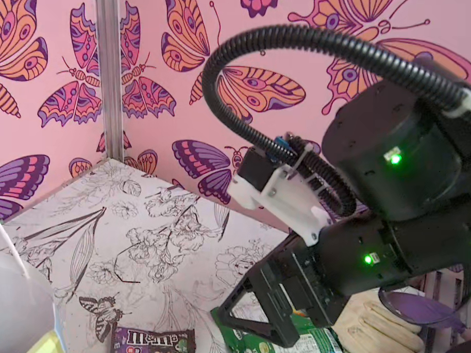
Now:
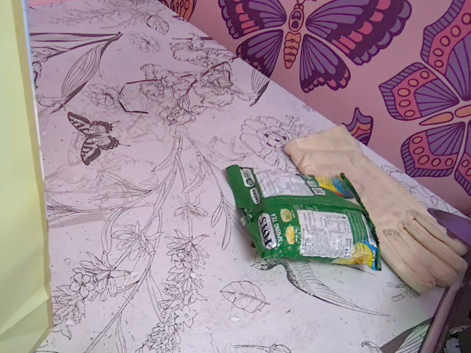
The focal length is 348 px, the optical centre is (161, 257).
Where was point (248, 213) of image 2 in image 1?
[235, 349]
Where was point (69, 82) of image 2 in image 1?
[74, 268]
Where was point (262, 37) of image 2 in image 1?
[215, 175]
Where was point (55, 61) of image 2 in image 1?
[60, 252]
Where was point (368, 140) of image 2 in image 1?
hidden
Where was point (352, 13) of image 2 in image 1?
hidden
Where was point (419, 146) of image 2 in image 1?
hidden
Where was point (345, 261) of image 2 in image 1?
out of view
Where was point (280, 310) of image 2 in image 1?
out of view
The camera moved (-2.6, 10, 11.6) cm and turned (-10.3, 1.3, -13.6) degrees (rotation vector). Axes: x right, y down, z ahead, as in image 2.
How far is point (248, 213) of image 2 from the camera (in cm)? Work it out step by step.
Same point in image 1: (235, 349)
Lens distortion: small, but non-square pixels can throw off triangulation
Depth ≈ 39.5 cm
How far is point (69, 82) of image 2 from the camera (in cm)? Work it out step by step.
Same point in image 1: (74, 268)
Lens distortion: small, but non-square pixels can throw off triangulation
Depth ≈ 48.2 cm
